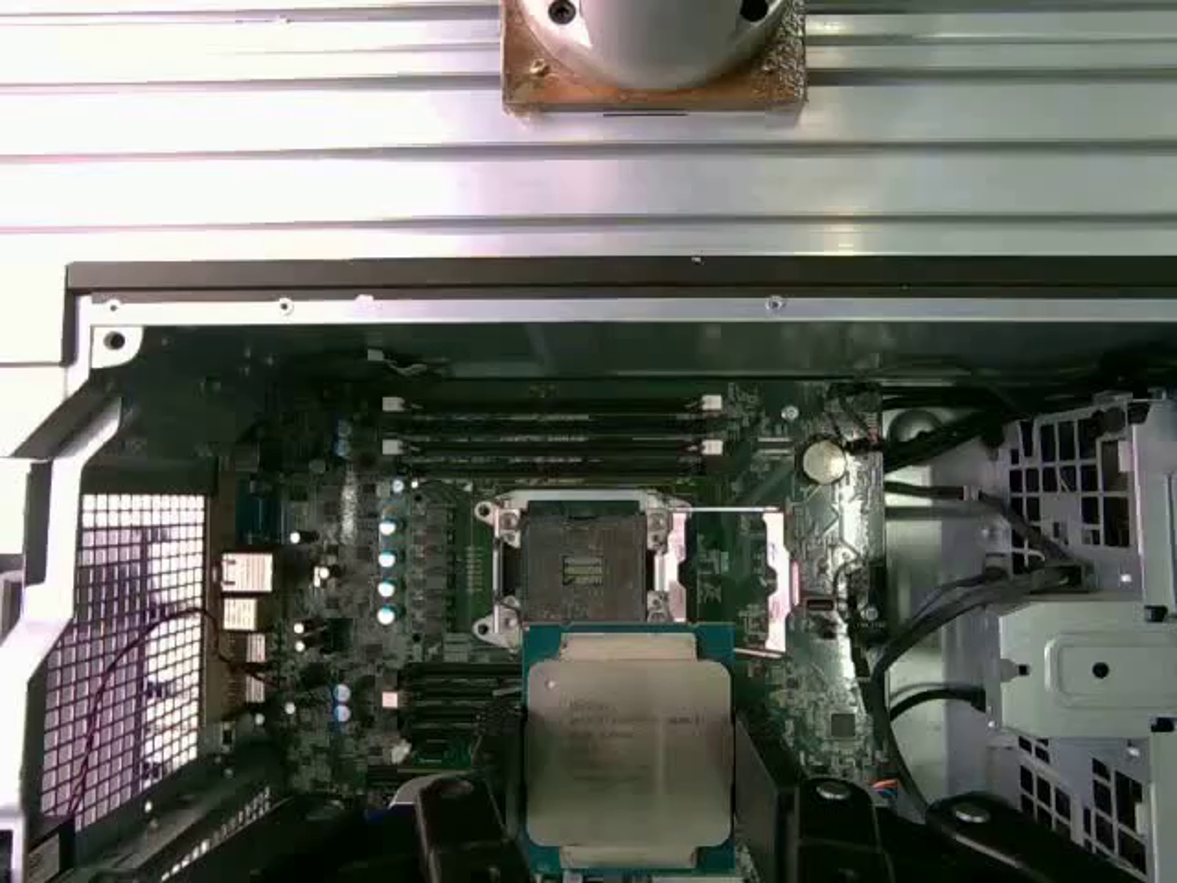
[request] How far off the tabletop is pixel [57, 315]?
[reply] Relative to the tabletop, the height of pixel [57, 315] is 163 mm.
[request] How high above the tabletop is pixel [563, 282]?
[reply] Pixel [563, 282] is 163 mm above the tabletop.
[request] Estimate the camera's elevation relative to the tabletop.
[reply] The lens's height over the tabletop is 363 mm.
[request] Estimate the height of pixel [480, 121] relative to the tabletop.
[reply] Relative to the tabletop, the height of pixel [480, 121] is 0 mm.
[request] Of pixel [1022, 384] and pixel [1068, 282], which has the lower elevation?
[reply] The one that's lower is pixel [1022, 384].
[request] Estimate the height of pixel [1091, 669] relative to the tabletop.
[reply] Measured up from the tabletop, pixel [1091, 669] is at 96 mm.
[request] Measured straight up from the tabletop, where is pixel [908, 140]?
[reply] Relative to the tabletop, the height of pixel [908, 140] is 0 mm.
